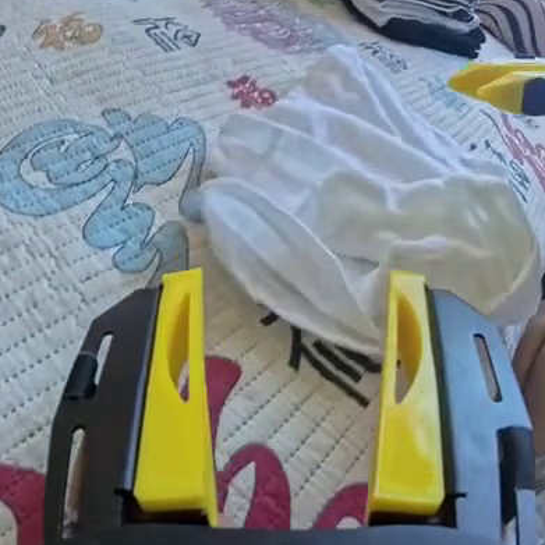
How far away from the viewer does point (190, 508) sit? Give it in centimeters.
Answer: 6.2
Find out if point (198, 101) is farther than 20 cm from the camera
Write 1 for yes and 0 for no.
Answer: 1
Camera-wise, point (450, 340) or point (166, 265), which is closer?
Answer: point (450, 340)
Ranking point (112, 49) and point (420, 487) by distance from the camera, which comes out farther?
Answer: point (112, 49)
